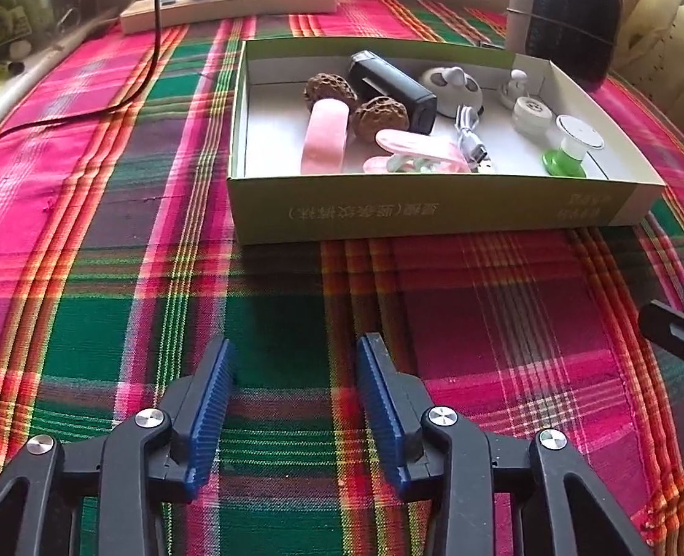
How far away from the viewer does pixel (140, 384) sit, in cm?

11.5

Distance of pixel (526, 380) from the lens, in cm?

12.8

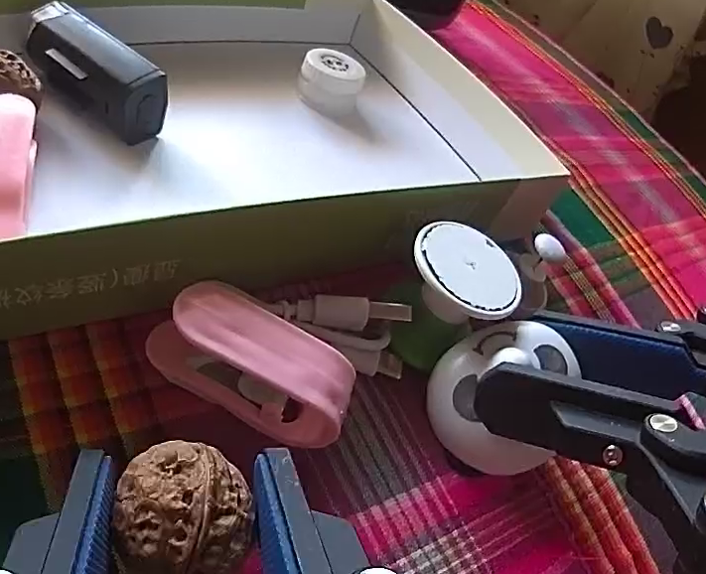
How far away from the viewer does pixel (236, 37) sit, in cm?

26.6

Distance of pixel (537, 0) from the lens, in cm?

75.5

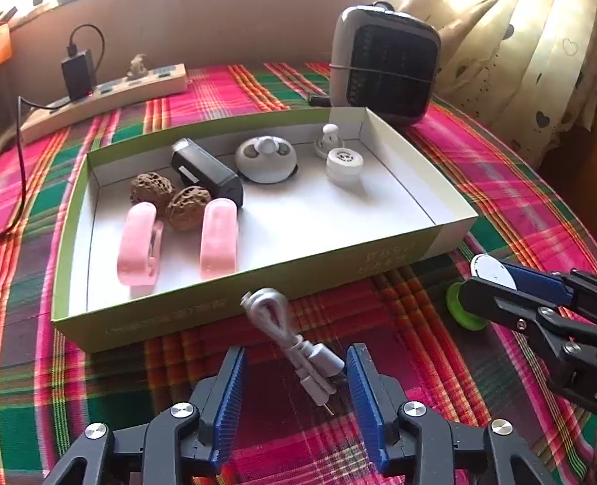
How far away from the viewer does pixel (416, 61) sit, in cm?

25.4

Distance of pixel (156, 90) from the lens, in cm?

32.6

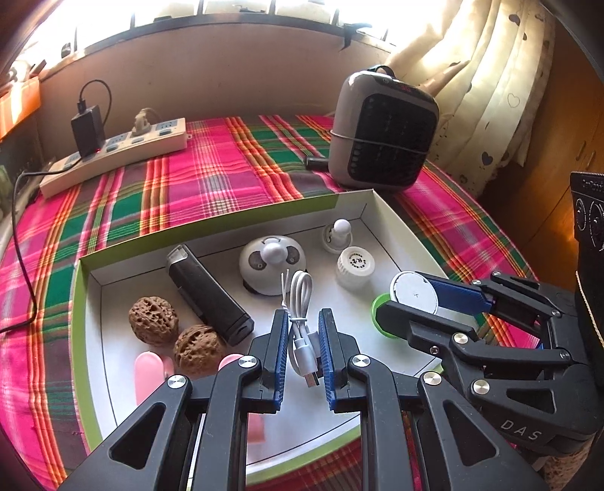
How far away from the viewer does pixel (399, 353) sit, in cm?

14.0

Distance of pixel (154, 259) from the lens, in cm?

13.9

